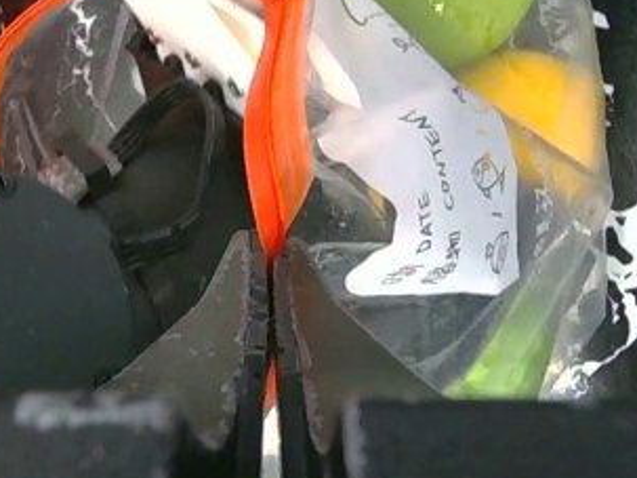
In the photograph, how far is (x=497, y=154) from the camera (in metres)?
0.20

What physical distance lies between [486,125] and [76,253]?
0.347 feet

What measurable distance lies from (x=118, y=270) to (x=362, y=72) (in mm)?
74

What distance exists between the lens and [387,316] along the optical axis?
0.580 feet

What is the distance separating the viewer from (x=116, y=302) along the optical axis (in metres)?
0.13

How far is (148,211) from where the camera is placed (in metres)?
0.18

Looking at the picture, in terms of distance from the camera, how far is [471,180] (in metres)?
0.19

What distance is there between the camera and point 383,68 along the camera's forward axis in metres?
0.18

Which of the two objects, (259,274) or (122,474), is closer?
(122,474)

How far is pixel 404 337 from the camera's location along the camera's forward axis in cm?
18.1

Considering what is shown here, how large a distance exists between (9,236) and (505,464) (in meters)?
0.11

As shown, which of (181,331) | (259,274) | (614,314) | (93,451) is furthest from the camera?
(614,314)

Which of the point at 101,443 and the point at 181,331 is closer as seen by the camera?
the point at 101,443

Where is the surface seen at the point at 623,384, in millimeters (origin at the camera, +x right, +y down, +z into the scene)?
(122, 57, 343)

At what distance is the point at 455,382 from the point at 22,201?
0.11 meters

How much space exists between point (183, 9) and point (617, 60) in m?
0.21

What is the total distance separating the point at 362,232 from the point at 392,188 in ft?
0.04

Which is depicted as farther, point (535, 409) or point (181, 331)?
point (181, 331)

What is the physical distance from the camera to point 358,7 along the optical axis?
7.21 inches

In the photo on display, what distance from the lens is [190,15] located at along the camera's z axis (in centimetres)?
16.5

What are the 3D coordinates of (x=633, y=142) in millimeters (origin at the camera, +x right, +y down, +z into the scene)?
(122, -38, 322)

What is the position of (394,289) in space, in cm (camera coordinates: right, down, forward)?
(1.6, 1.0, 17.7)

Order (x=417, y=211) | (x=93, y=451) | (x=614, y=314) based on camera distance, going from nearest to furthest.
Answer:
(x=93, y=451), (x=417, y=211), (x=614, y=314)
